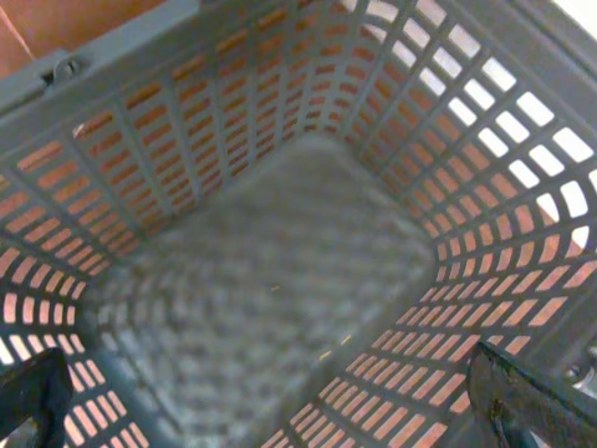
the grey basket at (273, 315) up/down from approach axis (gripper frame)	down by 20 cm
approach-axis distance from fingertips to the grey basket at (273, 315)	27 cm
